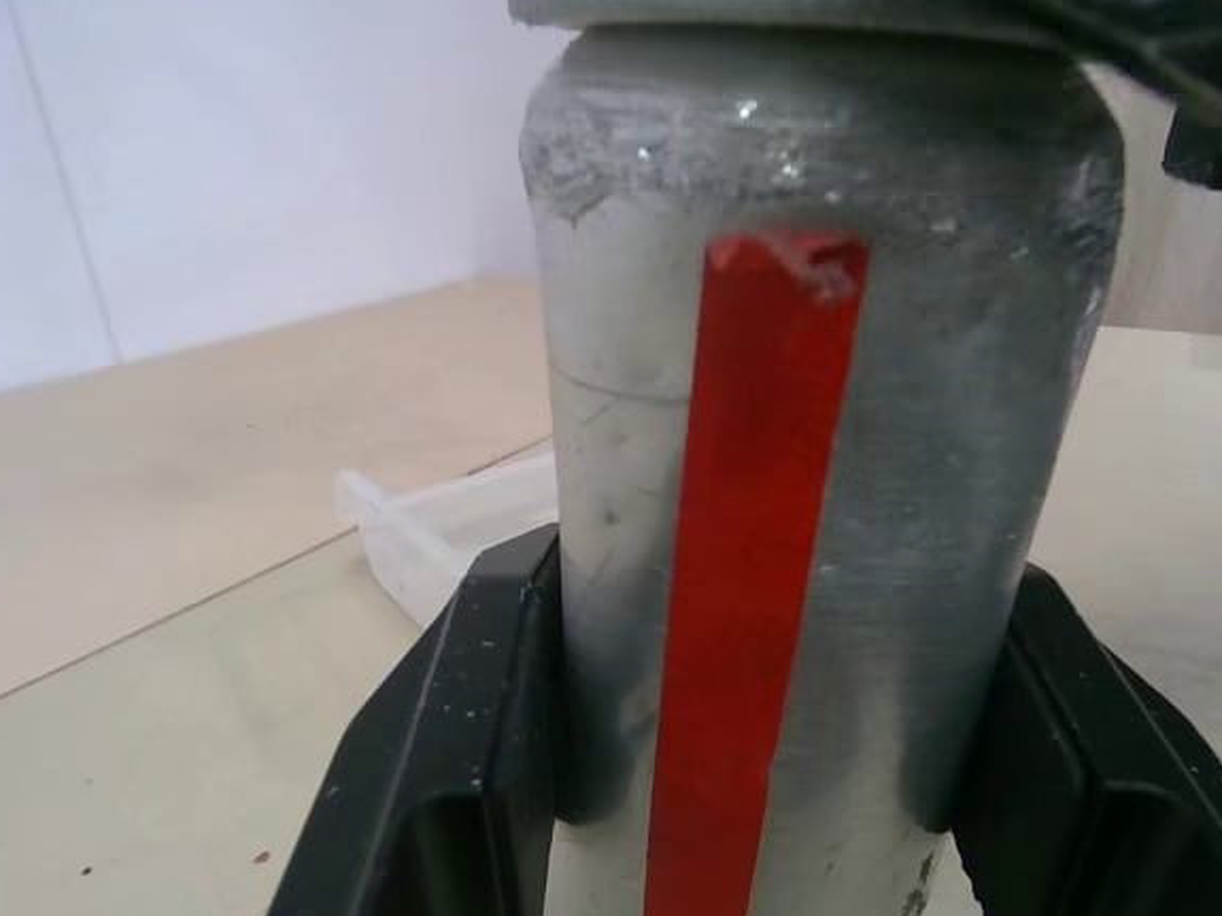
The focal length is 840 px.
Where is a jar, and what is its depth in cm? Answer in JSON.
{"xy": [815, 502], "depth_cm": 5.9}
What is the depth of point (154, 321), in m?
0.613
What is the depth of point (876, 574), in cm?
6.2
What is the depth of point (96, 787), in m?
0.203
